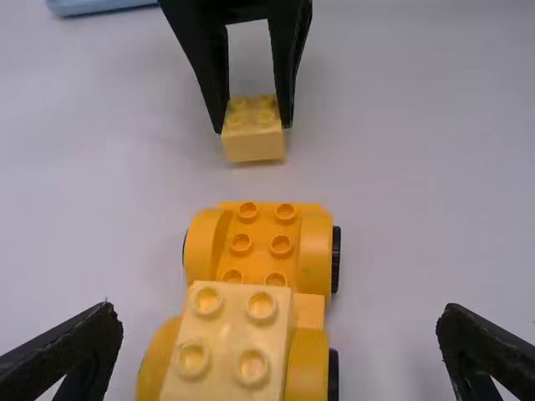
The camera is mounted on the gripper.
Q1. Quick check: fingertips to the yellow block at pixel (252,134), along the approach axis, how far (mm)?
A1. 99

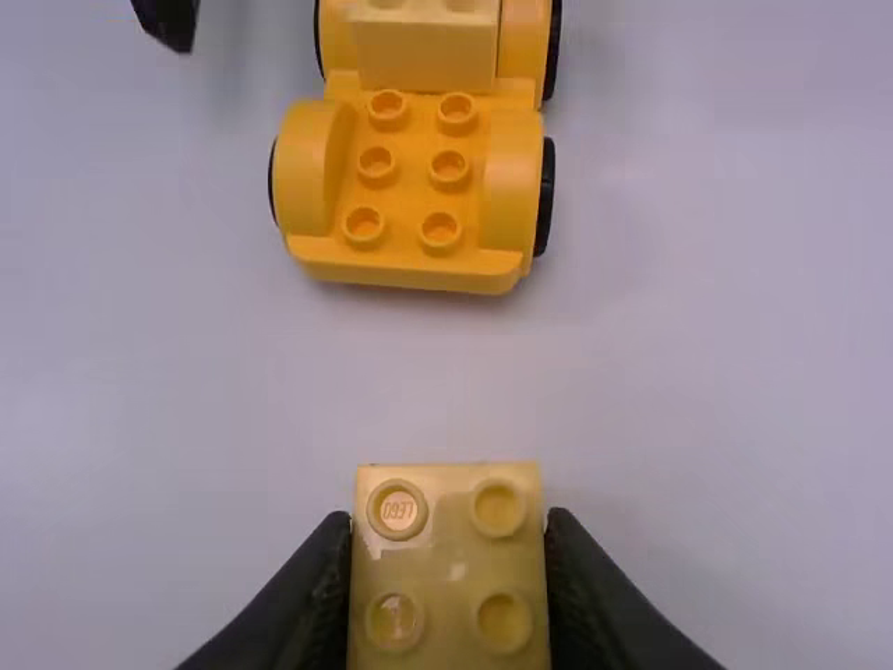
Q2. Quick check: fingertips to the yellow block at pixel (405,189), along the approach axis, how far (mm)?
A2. 53

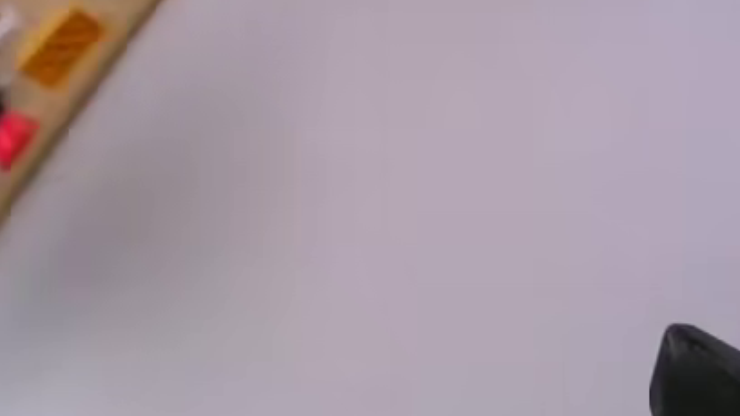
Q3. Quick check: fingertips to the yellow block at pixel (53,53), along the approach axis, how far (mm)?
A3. 379

